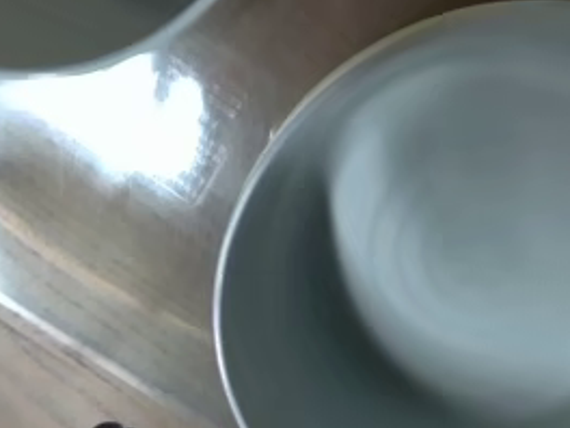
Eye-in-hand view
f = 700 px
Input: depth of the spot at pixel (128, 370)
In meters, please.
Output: 0.214
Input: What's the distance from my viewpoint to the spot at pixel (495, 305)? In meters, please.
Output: 0.200
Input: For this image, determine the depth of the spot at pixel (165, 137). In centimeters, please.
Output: 19.3
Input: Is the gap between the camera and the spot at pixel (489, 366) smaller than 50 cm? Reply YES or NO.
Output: YES
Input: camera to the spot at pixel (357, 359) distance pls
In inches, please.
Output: 7.5
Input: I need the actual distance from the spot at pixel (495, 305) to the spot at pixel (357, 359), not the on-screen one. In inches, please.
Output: 1.7
